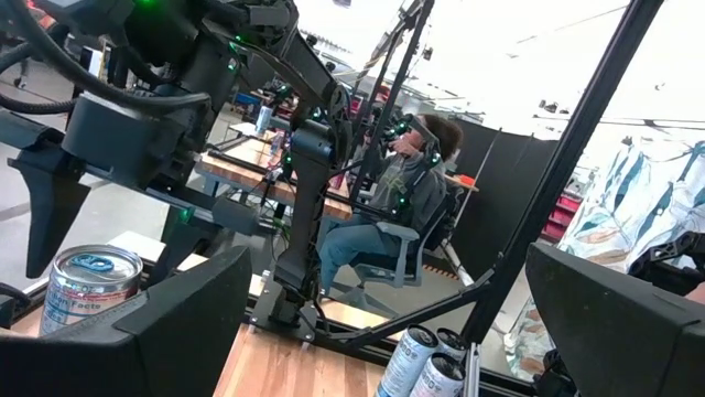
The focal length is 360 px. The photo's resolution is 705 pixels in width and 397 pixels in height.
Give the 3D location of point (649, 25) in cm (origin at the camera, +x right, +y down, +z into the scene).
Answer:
(46.6, -27.7, 55.8)

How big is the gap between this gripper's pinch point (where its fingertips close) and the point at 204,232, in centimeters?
20.3

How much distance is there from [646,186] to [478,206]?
1.87 metres

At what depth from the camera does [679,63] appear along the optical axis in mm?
3476

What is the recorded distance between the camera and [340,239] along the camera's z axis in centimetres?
195.4

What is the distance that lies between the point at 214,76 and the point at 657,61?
487.9cm

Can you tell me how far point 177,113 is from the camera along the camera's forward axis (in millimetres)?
241

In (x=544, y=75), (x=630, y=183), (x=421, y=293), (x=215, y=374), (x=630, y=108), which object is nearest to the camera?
(x=215, y=374)

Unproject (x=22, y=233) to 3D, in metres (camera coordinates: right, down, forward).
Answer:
(-1.964, 0.187, 2.088)

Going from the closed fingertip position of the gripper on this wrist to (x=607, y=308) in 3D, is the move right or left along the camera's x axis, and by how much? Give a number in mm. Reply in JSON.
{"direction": "right", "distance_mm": 44}

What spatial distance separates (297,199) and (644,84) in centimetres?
468.6

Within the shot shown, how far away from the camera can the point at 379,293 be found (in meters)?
2.85

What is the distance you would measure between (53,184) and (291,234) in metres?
0.39

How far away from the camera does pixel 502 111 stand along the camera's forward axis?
15.921 ft

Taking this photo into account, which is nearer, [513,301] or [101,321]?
[101,321]

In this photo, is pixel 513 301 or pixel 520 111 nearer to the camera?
pixel 513 301

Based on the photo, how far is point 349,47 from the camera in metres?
5.02

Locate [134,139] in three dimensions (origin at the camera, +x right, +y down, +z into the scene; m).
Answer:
(-0.133, -0.038, 0.214)

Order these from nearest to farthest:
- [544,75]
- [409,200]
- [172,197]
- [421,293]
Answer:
[172,197] → [409,200] → [421,293] → [544,75]

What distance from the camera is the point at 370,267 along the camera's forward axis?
2.00 metres

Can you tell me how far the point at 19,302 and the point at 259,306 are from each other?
1.185 feet

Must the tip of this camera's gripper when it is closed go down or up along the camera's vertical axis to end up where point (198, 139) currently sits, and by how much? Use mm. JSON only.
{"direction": "up", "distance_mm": 67}

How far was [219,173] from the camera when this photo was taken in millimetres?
1698

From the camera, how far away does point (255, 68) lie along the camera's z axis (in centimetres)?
33.7

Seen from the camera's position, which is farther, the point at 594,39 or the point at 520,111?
the point at 520,111

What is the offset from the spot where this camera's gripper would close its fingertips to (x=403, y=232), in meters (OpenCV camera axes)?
(0.235, 0.133, 1.680)
